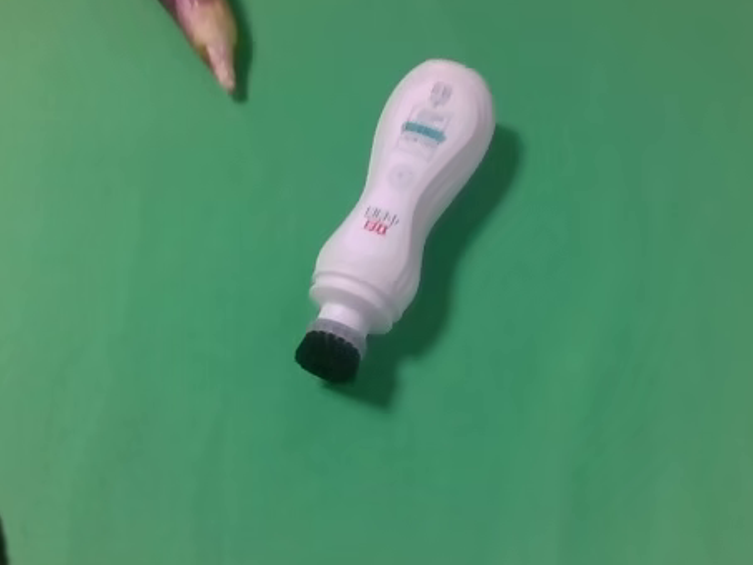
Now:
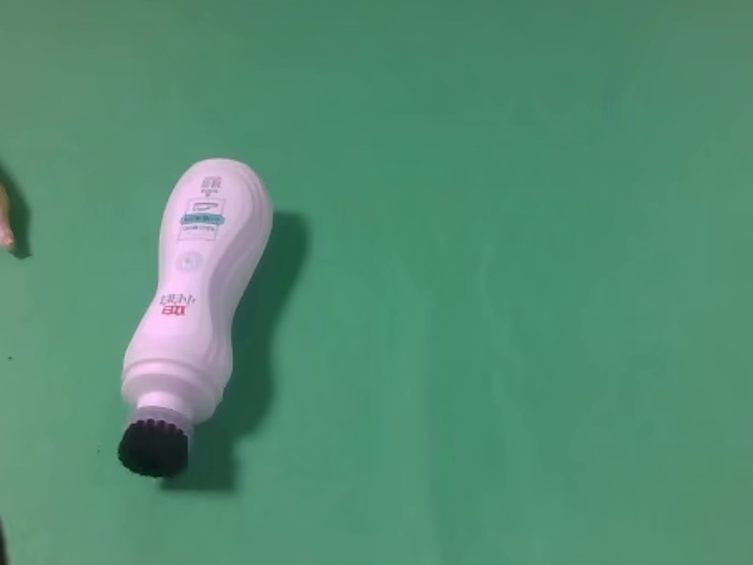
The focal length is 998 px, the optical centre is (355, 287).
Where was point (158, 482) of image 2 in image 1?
[325, 383]
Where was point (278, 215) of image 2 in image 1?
[497, 130]
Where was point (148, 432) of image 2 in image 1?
[327, 345]
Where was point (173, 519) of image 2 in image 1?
[329, 418]
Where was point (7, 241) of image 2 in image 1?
[228, 84]
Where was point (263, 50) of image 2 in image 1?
out of view
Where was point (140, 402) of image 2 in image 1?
[324, 311]
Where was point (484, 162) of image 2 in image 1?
[730, 123]
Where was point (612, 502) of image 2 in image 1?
[745, 534]
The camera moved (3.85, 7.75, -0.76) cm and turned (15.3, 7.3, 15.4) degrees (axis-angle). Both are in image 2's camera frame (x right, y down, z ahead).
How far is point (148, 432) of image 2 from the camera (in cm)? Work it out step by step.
Same point in image 1: (327, 345)
Lens distortion: small
Without the rotation = (327, 345) rotated by (-15.3, -7.3, -15.4) degrees = (249, 646)
Shift in y = 646 − 432 = 214 px
Pixels from centre = 646 − 287 = 359 px
Depth = (focal length × move down − pixels from centre × move ahead) / shift = (998 × 7.75 − 359 × (-0.76)) / 214 = (7734.5 − (-272.84)) / 214 = 8007.34 / 214 = 37.4 cm
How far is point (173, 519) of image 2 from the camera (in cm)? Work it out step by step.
Same point in image 1: (329, 418)
Lens distortion: small
Without the rotation = (329, 418) rotated by (-15.3, -7.3, -15.4) degrees = (272, 726)
Shift in y = 726 − 519 = 207 px
Pixels from centre = 726 − 287 = 439 px
Depth = (focal length × move down − pixels from centre × move ahead) / shift = (998 × 7.75 − 439 × (-0.76)) / 207 = (7734.5 − (-333.64)) / 207 = 8068.14 / 207 = 39.0 cm
